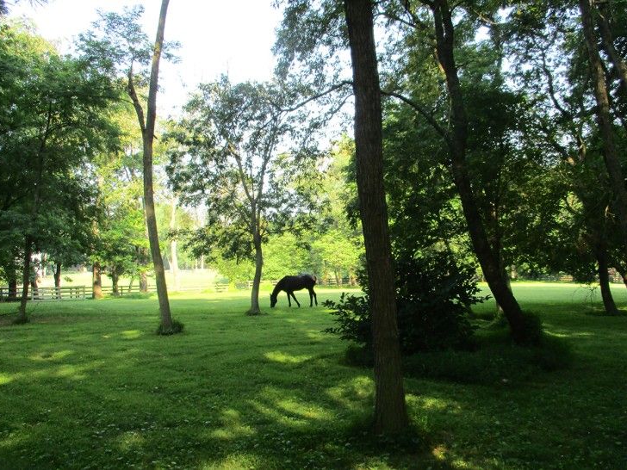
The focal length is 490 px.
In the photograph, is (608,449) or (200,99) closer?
(608,449)

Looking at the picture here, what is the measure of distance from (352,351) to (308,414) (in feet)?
11.5

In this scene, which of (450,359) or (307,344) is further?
(307,344)

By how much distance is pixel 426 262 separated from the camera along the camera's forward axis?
1047 centimetres

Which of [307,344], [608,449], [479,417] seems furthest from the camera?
[307,344]

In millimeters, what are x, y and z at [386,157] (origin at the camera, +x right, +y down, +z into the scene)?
(1807, -1918, 12202)

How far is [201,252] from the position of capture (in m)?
23.1

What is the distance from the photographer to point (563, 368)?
9729 mm

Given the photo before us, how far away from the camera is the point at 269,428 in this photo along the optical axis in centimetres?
641

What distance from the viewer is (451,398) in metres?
7.76

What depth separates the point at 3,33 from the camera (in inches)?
835

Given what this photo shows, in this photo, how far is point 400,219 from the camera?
40.9ft

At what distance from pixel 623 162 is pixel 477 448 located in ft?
20.6

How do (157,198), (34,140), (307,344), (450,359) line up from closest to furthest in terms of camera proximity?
(450,359) → (307,344) → (34,140) → (157,198)

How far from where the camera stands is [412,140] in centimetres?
1160

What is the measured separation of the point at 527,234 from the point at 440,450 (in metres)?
8.47

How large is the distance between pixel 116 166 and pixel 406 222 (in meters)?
36.1

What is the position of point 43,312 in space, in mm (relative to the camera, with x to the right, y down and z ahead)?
(-14323, 4086, 25726)

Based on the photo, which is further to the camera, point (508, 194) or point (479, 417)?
point (508, 194)

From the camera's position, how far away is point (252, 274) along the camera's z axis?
55.6 metres

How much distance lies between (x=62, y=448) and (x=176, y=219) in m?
50.6

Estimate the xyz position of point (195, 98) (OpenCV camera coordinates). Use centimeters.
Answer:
(-528, -612, 2187)

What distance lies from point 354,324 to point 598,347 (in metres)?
6.43
